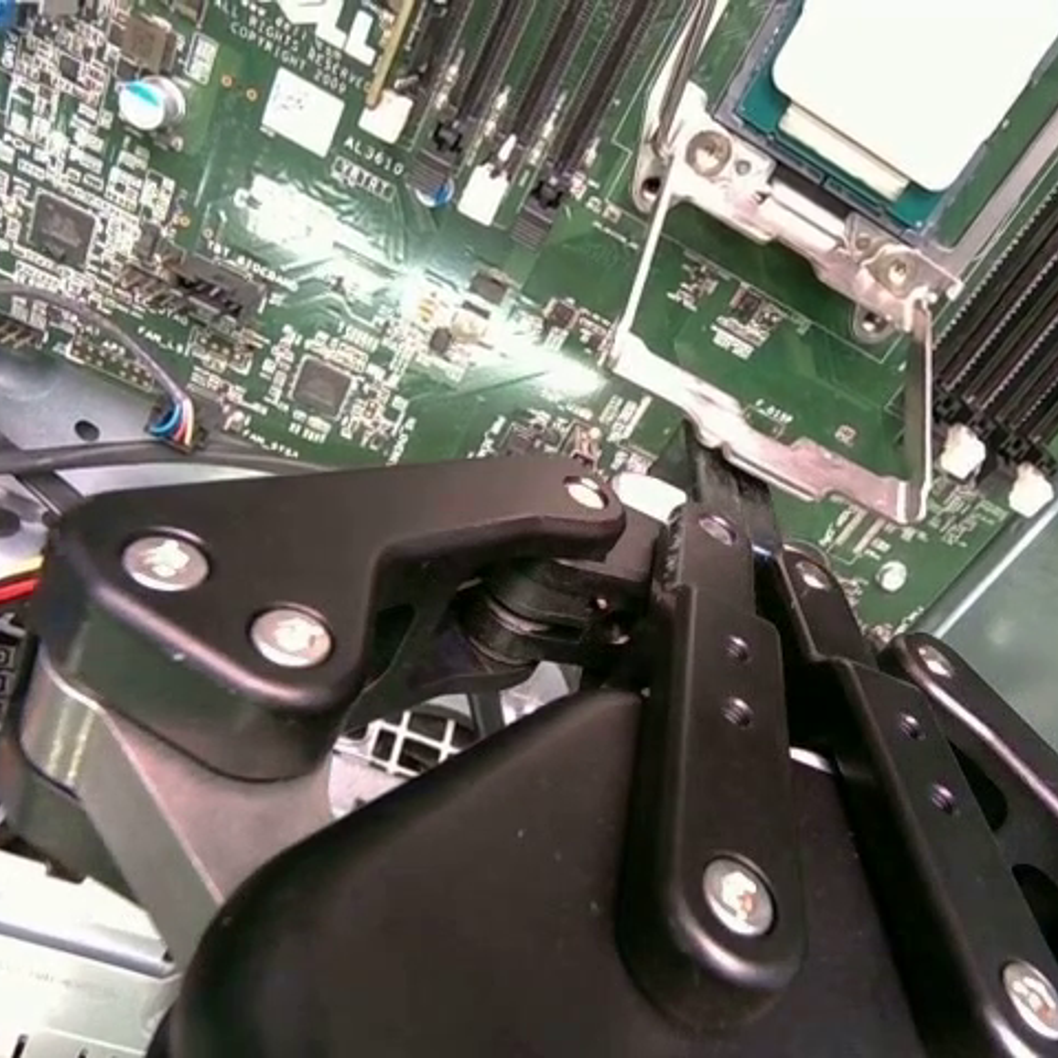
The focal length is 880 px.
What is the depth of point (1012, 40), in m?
0.157
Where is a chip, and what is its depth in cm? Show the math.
Position in the image: (60, 232)
Endpoints: (52, 258), (70, 203)
Span in pixels = √((70 - 52)² + (258 - 203)²) = 58 px
Physical span ≈ 1.2 cm
Distance = focal length · physical span / span in pixels = 880 · 1.2 / 58 = 18.2 cm
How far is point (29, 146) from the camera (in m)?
0.169
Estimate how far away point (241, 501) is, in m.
0.080
